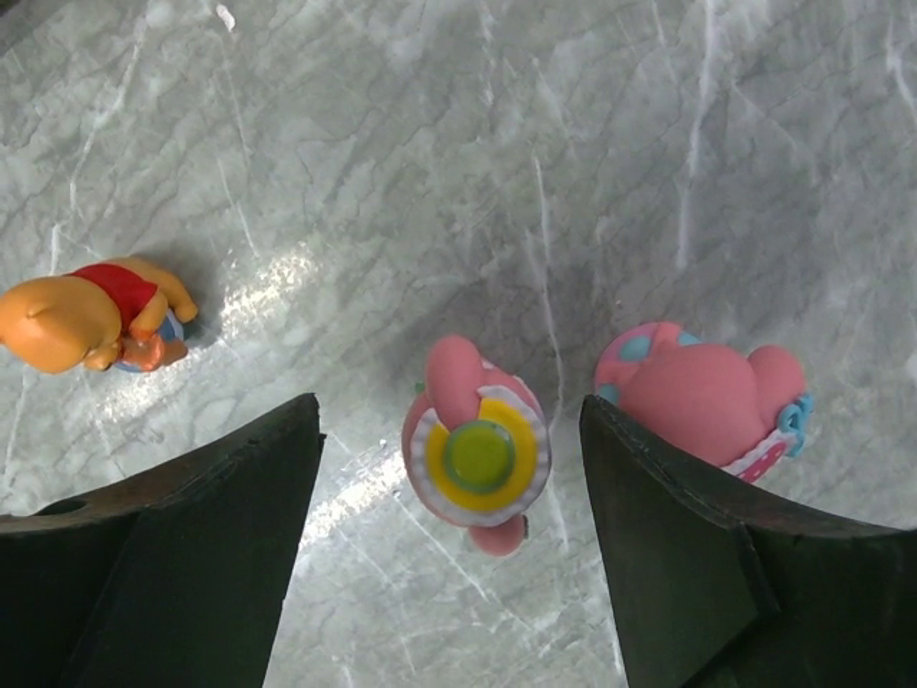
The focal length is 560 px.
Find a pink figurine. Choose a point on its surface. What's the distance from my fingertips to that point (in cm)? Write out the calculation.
Where the fingertips would meet: pixel (449, 411), depth ~ 14.9 cm
Pink figurine: pixel (476, 447), depth ~ 13.0 cm
Forward = object depth - fingertip depth = 13.0 - 14.9 = -1.9 cm
Right of the fingertips ~ 0.7 cm
Down from the fingertips ~ 0.6 cm
Total distance = sqrt(forward**2 + right**2 + down**2) = sqrt((-1.9)**2 + 0.7**2 + 0.6**2) = 2.1 cm
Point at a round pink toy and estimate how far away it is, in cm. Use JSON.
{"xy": [737, 412], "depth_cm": 13.1}
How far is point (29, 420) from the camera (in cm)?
18.7
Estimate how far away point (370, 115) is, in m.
0.169
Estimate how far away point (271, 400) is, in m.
0.186
